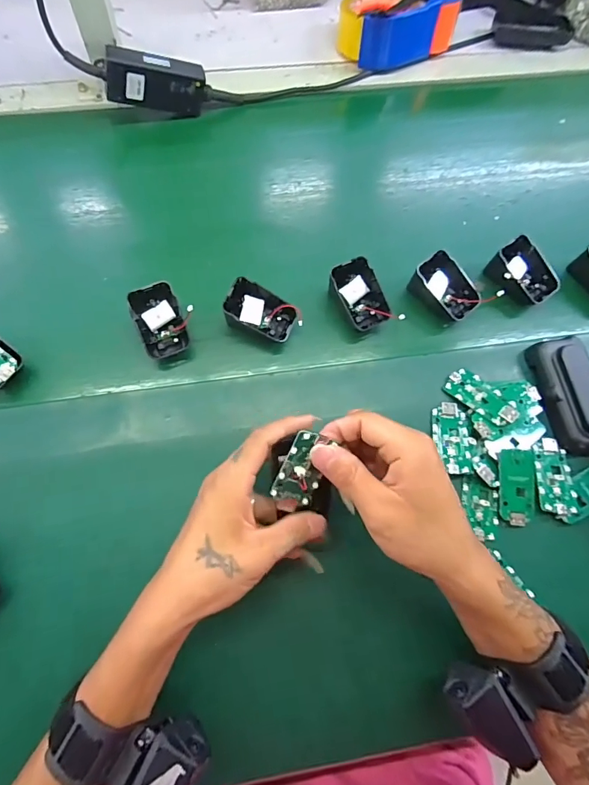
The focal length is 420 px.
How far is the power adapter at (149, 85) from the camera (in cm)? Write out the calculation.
Edges: (105, 71), (206, 94)
Actual size: about 12.5 cm
Size in the image = sqrt((206 - 105)^2 + (94 - 71)^2) = 104 px
Depth = focal length * actual size / size in the image = 420 * 12.5 / 104 = 50.5 cm
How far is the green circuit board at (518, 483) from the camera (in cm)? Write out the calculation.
Edges: (516, 449), (517, 527)
Actual size: about 6.7 cm
Size in the image = sqrt((517 - 516)^2 + (527 - 449)^2) = 78 px
Depth = focal length * actual size / size in the image = 420 * 6.7 / 78 = 36.1 cm
